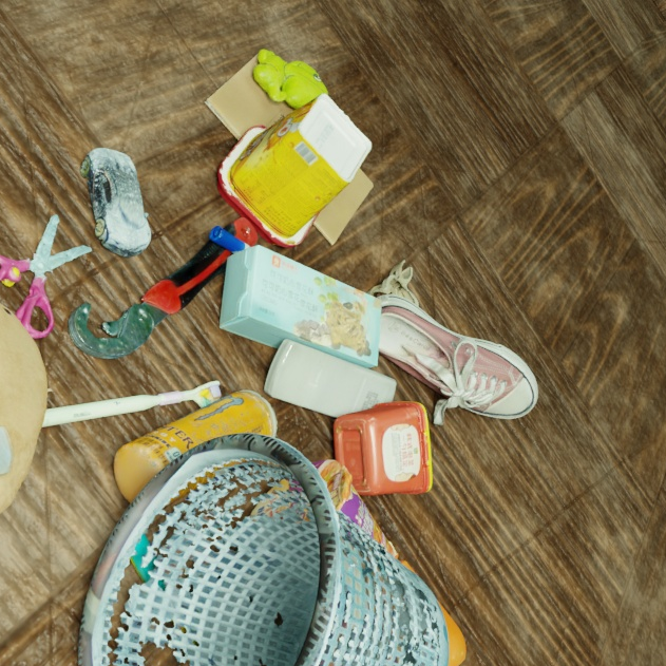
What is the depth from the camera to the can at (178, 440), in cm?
80.2
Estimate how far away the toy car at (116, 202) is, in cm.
87.0
